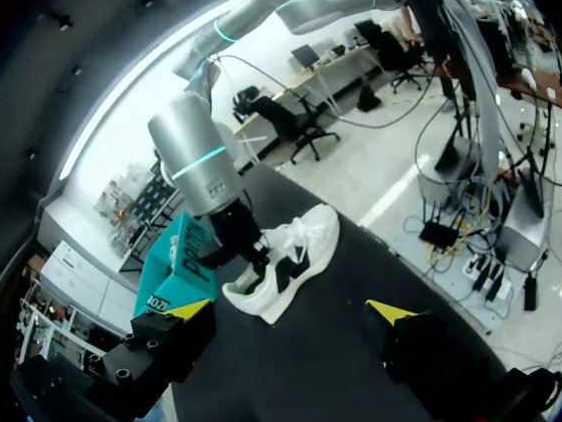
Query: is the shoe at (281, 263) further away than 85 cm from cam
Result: No.
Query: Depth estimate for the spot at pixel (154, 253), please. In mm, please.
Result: 828 mm.
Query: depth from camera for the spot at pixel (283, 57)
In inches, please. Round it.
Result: 110 in.
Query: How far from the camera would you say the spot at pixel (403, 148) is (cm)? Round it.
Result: 160 cm.
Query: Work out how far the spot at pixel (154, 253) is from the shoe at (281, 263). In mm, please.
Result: 738 mm.
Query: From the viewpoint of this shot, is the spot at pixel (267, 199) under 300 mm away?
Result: No.
